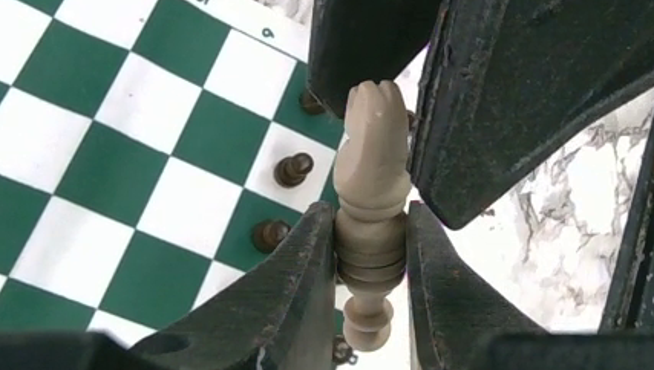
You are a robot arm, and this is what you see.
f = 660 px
Range to the surface at x=351, y=149?
=> 13.0 centimeters
What's the depth of the surface at x=625, y=149 in this frame?
=> 41.0 centimeters
Is the surface at x=186, y=118 out past 66 centimeters from the camera? (yes/no)
=> No
which of the surface at x=420, y=263 and the surface at x=584, y=144 does the camera see from farther away
=> The surface at x=584, y=144
